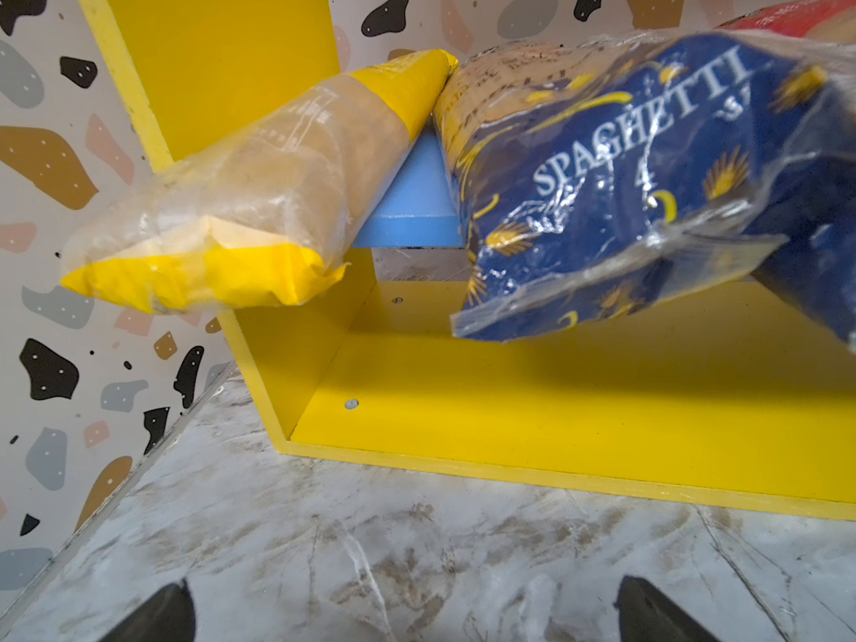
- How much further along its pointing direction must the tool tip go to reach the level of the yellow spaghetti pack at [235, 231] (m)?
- ~0.05 m
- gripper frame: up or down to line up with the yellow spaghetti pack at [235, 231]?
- up
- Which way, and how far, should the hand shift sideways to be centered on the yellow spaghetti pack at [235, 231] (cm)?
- left by 4 cm
